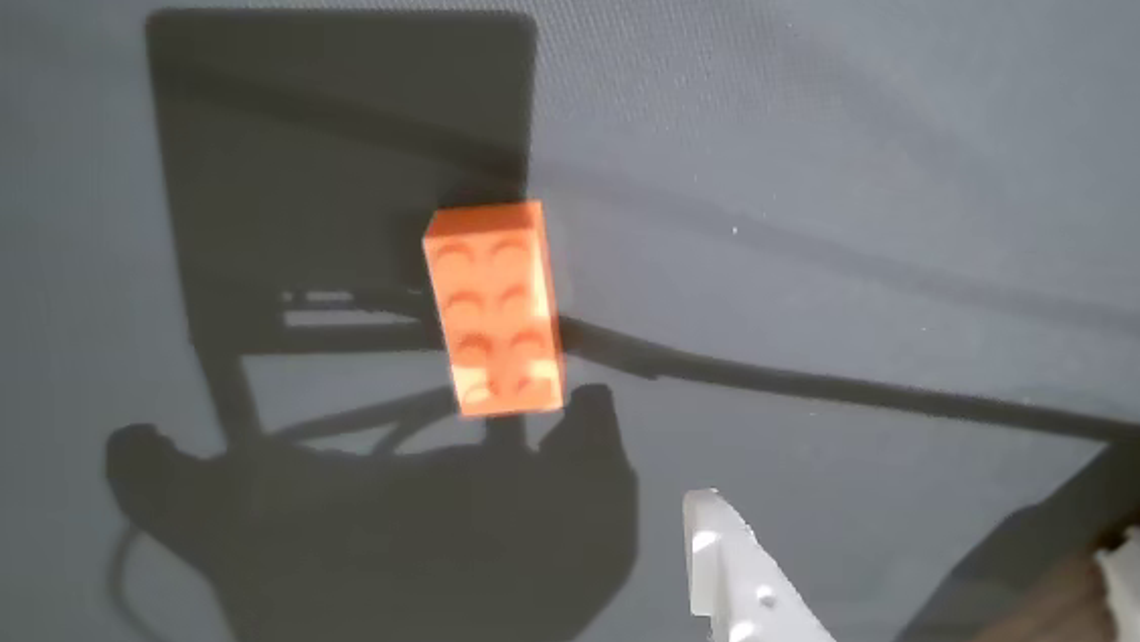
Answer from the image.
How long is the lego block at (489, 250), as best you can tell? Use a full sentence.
The overall length of the lego block at (489, 250) works out to 3.3 cm.

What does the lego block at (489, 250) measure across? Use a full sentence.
To fit around the lego block at (489, 250), the fingers should spread 1.8 cm.

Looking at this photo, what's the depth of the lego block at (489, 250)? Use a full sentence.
The lego block at (489, 250) lies at roughly 10.5 cm from the camera.

